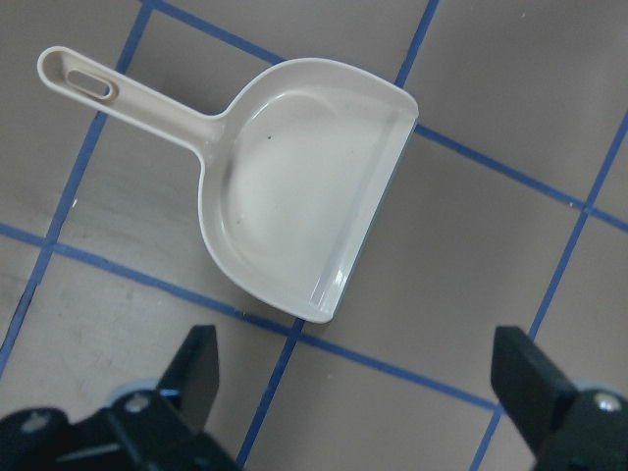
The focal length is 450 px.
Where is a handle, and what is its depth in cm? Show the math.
Position in the image: (75, 76)
Opposite edges: (119, 118), (136, 82)
Size in pixels = √((136 − 119)² + (118 − 82)²) = 40 px
Physical size ≈ 3.3 cm
Distance = focal length × physical size ÷ size in pixels = 450 × 3.3 ÷ 40 = 37.1 cm
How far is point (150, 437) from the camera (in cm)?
8.6
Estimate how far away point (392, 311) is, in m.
0.452
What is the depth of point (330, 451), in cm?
44.1
